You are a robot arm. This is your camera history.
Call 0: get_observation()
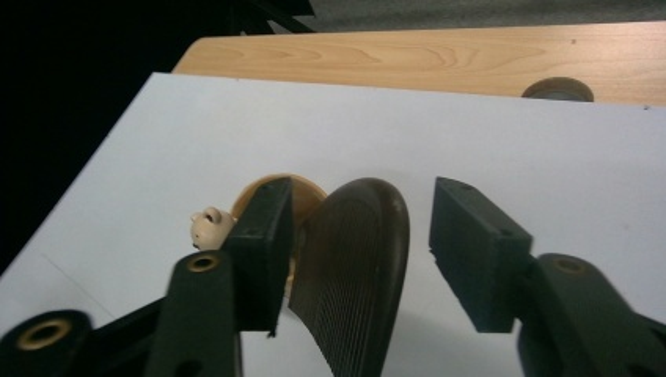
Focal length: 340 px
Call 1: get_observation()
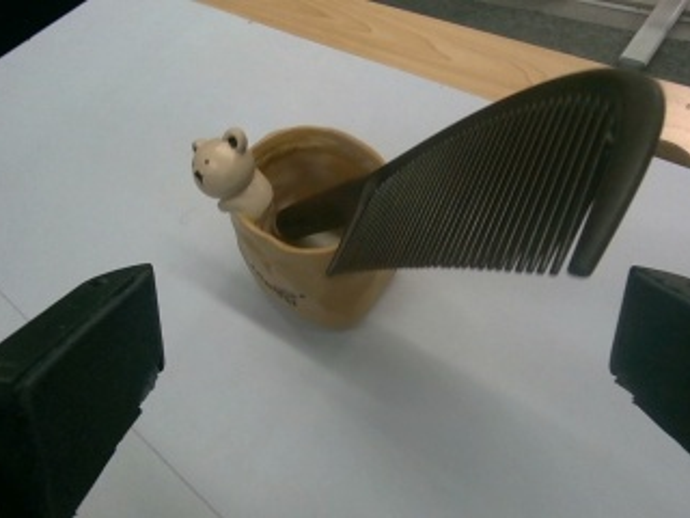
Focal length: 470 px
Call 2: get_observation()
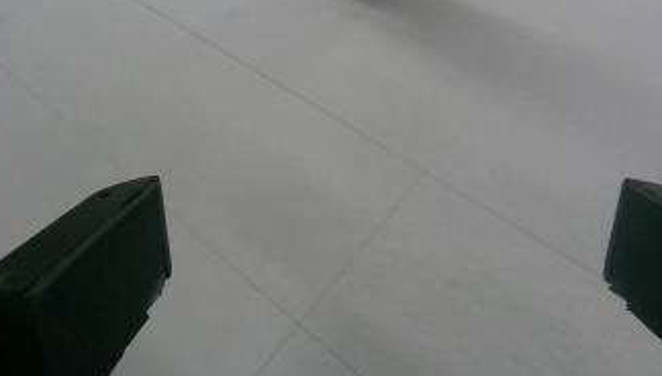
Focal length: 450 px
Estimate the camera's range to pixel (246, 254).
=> 206 mm or so.
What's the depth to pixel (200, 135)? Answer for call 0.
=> Roughly 410 mm from the viewpoint.
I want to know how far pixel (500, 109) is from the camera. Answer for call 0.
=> 265 mm.
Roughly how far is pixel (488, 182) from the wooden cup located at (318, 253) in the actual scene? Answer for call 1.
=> ~92 mm
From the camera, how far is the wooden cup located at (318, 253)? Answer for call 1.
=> 186 mm from the camera.
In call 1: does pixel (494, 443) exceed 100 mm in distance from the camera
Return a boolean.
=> True
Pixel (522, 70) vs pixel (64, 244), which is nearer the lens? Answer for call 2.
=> Pixel (64, 244) is in front.
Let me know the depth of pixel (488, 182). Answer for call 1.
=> It's 106 mm away.
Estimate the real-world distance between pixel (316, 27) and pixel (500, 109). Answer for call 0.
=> That's roughly 1487 mm.
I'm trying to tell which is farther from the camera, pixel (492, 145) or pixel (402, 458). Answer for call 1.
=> Pixel (402, 458) is more distant.
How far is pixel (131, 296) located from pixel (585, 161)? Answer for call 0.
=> Roughly 400 mm.
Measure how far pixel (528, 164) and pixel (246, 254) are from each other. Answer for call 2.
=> 141 mm
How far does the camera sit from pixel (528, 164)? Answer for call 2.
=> Estimated at 213 mm.
